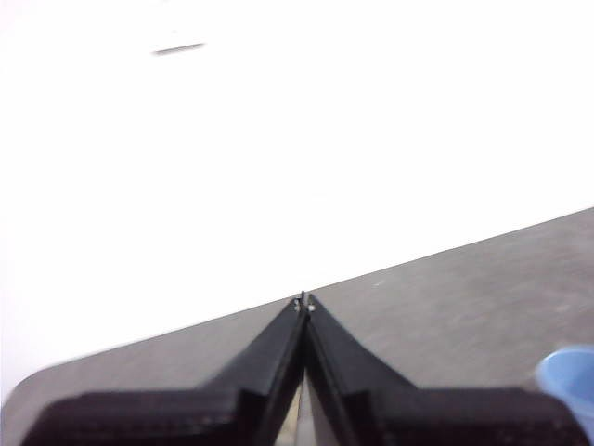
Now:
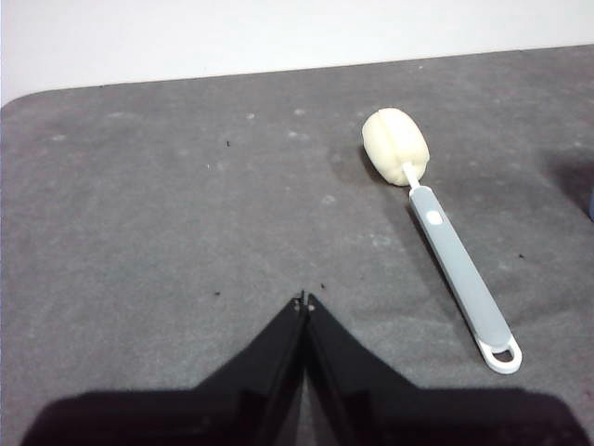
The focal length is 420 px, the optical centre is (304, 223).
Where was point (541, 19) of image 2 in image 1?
[462, 223]
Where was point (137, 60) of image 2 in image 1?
[122, 329]
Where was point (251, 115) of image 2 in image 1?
hidden
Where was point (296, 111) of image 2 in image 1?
hidden
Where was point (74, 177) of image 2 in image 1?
out of view
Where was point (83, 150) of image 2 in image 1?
out of view
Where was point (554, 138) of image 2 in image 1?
[501, 365]
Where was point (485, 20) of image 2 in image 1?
[417, 234]
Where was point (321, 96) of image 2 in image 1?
hidden
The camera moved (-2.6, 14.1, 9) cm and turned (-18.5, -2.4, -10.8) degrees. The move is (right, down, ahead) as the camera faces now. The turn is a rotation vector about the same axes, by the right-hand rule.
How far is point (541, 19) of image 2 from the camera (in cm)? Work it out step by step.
Match in image 1: (462, 223)
Lens distortion: small
With the camera's turn undone = (462, 223) rotated by (18.5, 2.4, 10.8) degrees = (500, 116)
Parallax in y = 116 − 19 = 97 px
Pixels from centre = 116 − 223 = -107 px
Depth = (focal length × move down − pixels from centre × move ahead) / parallax = (420 × 14.1 − (-107) × 9) / 97 = (5922 − (-963)) / 97 = 6885 / 97 = 71.0 cm
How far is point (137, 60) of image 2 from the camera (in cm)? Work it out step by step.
Match in image 1: (122, 329)
Lens distortion: small
With the camera's turn undone = (122, 329) rotated by (18.5, 2.4, 10.8) degrees = (142, 158)
Parallax in y = 158 − 60 = 98 px
Pixels from centre = 158 − 223 = -65 px
Depth = (focal length × move down − pixels from centre × move ahead) / parallax = (420 × 14.1 − (-65) × 9) / 98 = (5922 − (-585)) / 98 = 6507 / 98 = 66.4 cm
